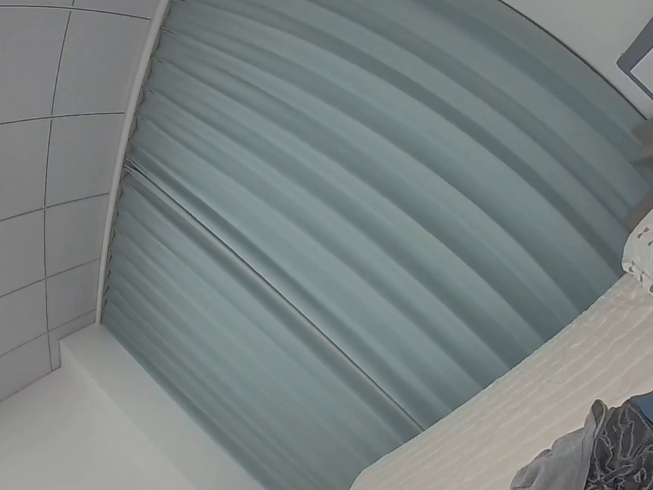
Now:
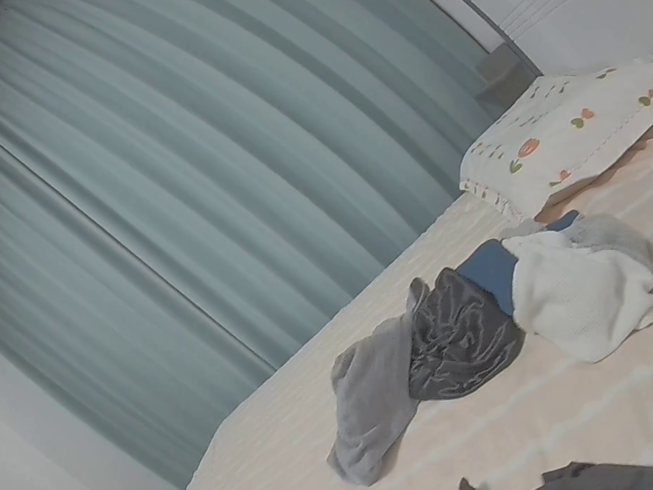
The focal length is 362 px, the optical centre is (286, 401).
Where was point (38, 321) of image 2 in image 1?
[190, 353]
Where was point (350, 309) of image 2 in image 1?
[506, 383]
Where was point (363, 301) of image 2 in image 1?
[522, 378]
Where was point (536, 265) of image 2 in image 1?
out of view
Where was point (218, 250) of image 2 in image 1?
[372, 307]
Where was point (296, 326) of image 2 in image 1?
[444, 386]
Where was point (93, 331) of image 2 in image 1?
[243, 368]
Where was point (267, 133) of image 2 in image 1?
[426, 196]
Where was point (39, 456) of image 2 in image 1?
[177, 475]
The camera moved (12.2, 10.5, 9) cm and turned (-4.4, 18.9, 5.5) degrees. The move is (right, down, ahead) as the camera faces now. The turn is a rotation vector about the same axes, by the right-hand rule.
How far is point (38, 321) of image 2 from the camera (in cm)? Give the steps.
Match in image 1: (190, 353)
Lens distortion: too large to triangulate
Estimated depth: about 220.9 cm
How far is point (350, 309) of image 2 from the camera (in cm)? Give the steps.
Match in image 1: (506, 383)
Lens distortion: too large to triangulate
Estimated depth: about 124.5 cm
